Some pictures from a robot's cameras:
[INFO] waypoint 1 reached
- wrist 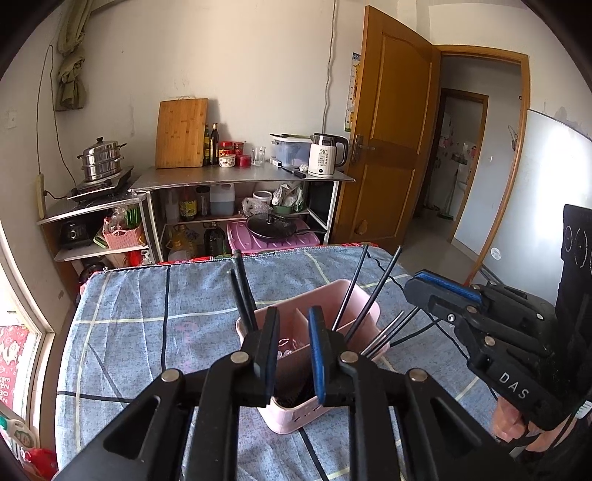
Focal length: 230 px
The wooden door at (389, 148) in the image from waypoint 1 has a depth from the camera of 132 centimetres.
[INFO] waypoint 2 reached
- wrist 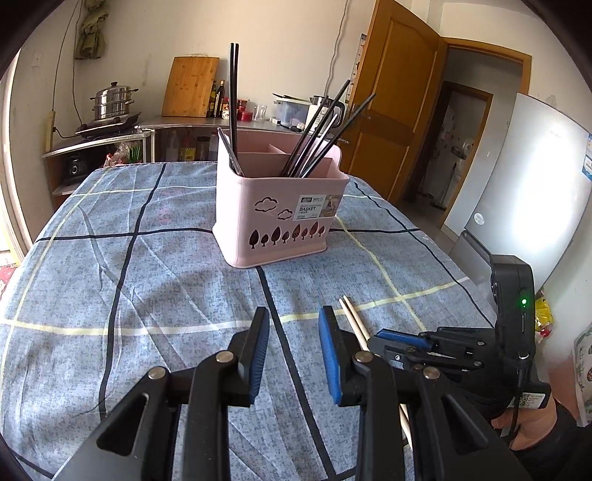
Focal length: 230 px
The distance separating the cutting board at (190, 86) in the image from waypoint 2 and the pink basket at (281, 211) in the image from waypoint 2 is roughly 143 centimetres.
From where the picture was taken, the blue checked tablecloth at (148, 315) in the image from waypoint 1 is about 34 centimetres away.
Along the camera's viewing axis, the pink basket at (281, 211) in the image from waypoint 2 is 24 centimetres out.
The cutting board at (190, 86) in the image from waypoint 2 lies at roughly 103 centimetres from the camera.
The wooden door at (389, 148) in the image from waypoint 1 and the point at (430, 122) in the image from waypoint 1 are 51 centimetres apart.
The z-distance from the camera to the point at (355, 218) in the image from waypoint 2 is 42 centimetres.
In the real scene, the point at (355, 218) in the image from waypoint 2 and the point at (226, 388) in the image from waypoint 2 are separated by 40 centimetres, point to point.
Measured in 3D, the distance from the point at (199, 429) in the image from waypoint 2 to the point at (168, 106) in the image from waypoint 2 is 161 centimetres.
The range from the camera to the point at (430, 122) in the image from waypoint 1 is 130 centimetres.
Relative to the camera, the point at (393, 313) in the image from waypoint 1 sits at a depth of 41 centimetres.
